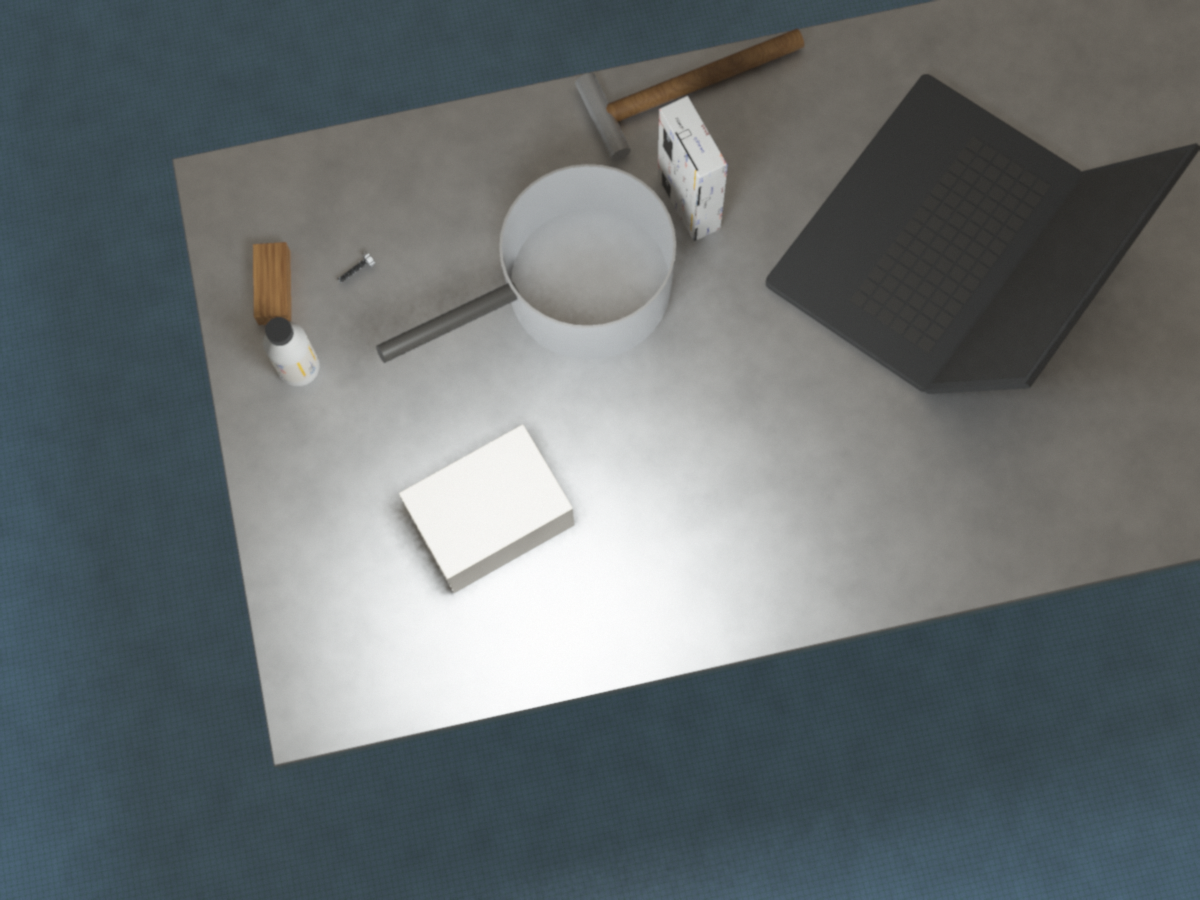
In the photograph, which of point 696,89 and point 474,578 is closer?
point 474,578

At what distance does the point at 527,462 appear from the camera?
6.548 feet

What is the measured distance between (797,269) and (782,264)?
1.9cm

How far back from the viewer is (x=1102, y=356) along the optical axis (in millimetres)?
2103

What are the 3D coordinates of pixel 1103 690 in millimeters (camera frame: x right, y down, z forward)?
(783, 374, 2794)

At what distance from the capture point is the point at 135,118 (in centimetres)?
310.2

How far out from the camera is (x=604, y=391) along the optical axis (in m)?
2.10

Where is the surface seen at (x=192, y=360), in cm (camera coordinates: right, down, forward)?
(-67.5, -14.8, 297.5)

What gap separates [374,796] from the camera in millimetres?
2769

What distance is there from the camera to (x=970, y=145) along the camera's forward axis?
2168 millimetres

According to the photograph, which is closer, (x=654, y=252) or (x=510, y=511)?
(x=510, y=511)

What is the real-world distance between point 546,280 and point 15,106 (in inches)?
55.74

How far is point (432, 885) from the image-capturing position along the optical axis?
273.0 centimetres

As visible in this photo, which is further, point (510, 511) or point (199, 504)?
point (199, 504)

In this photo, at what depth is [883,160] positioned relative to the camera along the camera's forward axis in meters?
2.17

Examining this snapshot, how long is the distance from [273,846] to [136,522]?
1.867 feet

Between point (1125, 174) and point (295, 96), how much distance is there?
61.97 inches
